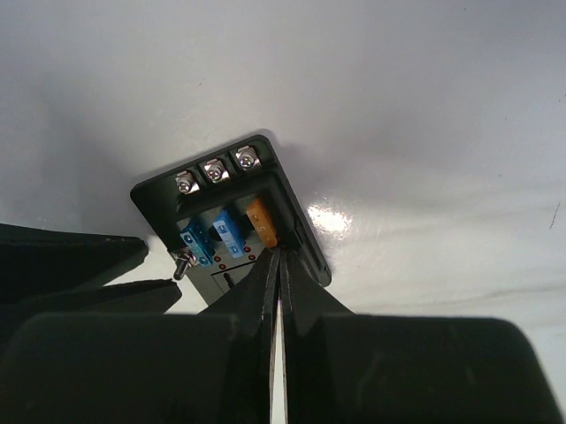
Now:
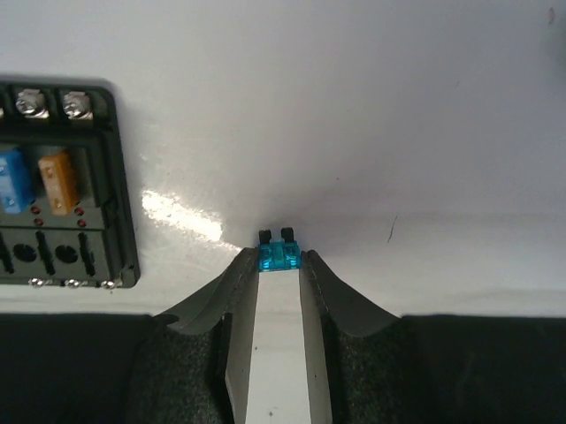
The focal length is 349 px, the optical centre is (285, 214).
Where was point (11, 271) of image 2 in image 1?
hidden
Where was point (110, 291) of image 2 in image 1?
hidden
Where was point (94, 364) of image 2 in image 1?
on the gripper
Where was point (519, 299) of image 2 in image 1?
out of view
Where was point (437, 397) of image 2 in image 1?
on the gripper
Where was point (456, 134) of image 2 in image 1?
out of view
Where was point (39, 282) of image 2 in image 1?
hidden
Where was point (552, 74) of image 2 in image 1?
out of view
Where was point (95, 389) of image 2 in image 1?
on the gripper
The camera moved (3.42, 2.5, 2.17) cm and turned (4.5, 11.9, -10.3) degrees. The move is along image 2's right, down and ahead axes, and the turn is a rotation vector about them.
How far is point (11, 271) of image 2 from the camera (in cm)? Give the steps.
In image 1: hidden, so can't triangulate
Depth ≈ 13.6 cm
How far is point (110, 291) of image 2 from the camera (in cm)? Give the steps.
In image 1: hidden, so can't triangulate
Depth ≈ 16.5 cm
